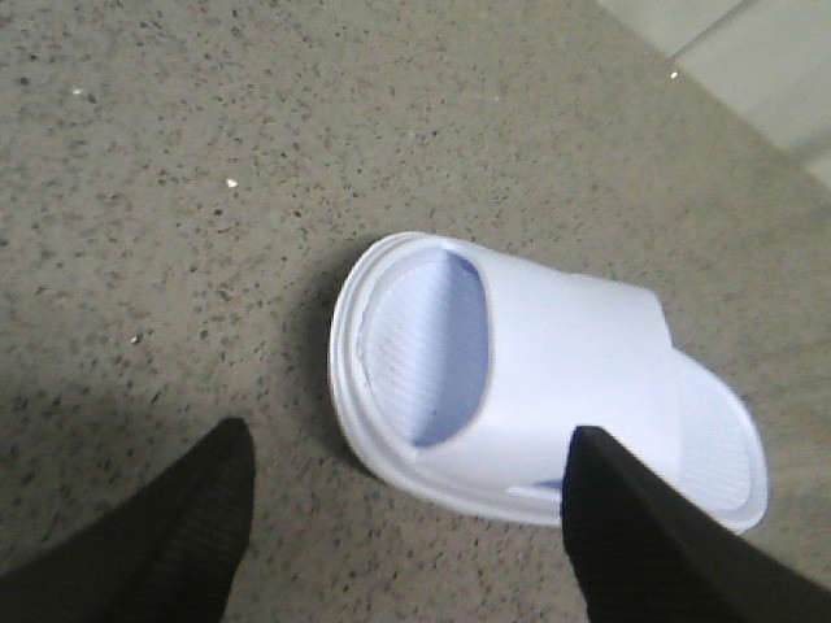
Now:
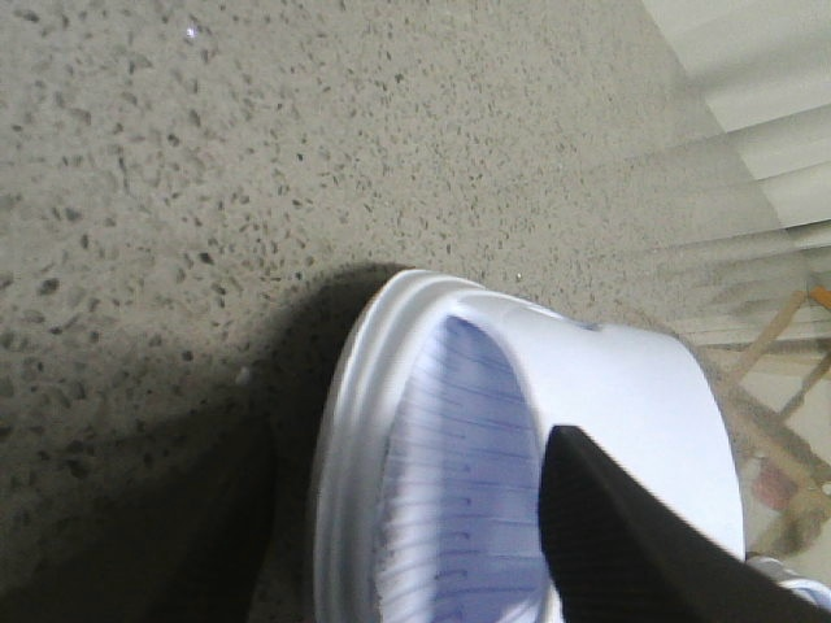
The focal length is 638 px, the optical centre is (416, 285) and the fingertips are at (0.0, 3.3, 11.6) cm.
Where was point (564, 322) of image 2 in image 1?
[538, 266]
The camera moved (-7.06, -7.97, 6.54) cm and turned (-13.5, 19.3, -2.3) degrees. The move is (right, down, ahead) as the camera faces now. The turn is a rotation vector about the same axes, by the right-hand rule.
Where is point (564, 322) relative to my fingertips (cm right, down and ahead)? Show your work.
In image 1: (538, 266)
Lens distortion: small
Corrected for the turn = (538, 266) rotated by (13.5, -19.3, 2.3) degrees = (324, 112)
Shift in x = 324 - 564 = -240 px
Pixels from centre = 324 - 416 = -92 px
Depth = (focal length × move right - pixels from centre × move ahead) / shift = (638 × (-7.06) - (-92) × 6.54) / (-240) = (-4504.28 - (-601.68)) / (-240) = -3902.6 / (-240) = 16.3 cm
Right of the camera = (x - centre x) × depth / focal length = (564 - 416) × 16.3 / 638 = 3.8 cm
Down from the camera = (y - centre y) × depth / focal length = (322 - 285) × 16.3 / 638 = 0.9 cm
Offset = (right, down, depth) - fingertips = (3.8, 0.9, 16.3) - (0.0, 3.3, 11.6) = (3.8, -2.4, 4.7) cm
Between the fingers? no
